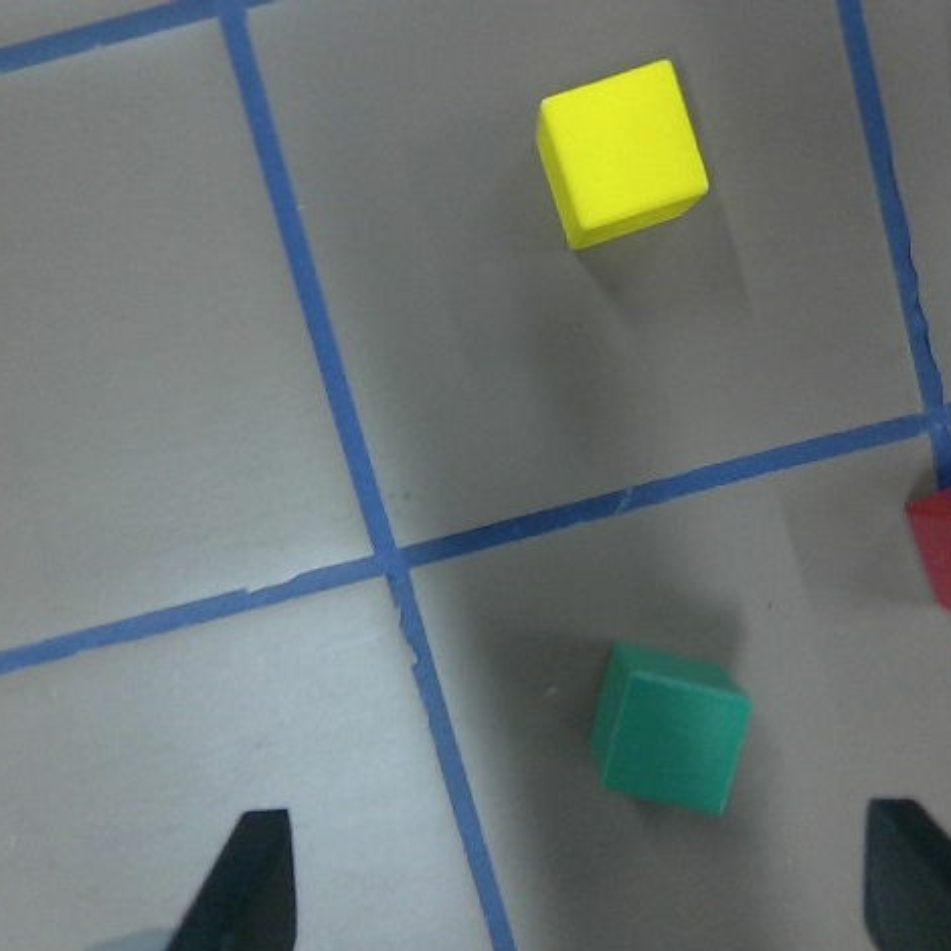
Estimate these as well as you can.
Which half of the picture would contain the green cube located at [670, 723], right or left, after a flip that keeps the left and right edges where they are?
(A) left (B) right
(B)

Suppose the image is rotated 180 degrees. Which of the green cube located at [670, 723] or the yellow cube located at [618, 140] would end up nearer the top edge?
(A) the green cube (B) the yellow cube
(A)

